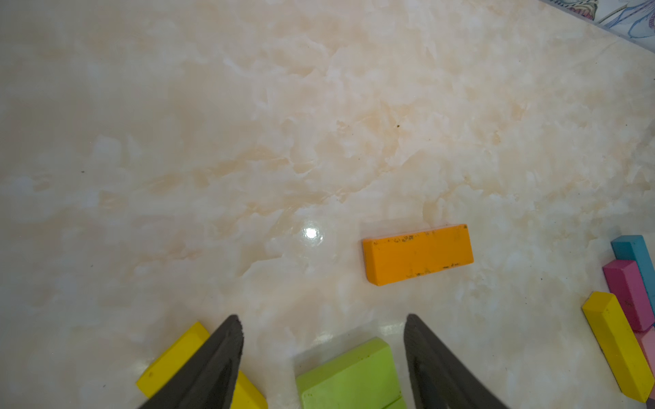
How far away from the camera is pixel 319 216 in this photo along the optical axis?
0.158 m

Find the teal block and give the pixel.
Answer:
[633, 255]

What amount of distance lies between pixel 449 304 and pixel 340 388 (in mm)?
104

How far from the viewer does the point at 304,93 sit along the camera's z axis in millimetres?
169

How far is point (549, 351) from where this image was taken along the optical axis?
205 mm

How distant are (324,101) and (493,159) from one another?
17.3cm

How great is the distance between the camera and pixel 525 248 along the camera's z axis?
216 millimetres

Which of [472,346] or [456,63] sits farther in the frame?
[456,63]

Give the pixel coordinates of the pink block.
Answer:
[627, 294]

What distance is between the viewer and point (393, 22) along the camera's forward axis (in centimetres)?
20.7

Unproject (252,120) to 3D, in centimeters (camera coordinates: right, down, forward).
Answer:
(-4.8, -4.9, 15.4)

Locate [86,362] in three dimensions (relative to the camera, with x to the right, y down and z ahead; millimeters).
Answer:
(-115, 74, 111)

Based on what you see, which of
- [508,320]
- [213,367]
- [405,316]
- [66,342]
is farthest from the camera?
[508,320]

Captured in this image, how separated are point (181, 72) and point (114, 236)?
0.323 feet

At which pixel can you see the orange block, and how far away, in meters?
(418, 254), 0.161 meters

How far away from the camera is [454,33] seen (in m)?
0.231

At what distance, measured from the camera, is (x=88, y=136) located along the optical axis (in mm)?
125

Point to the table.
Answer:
(248, 123)

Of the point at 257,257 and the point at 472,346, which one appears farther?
the point at 472,346

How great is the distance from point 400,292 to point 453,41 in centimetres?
23.2

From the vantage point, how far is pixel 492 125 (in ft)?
0.746
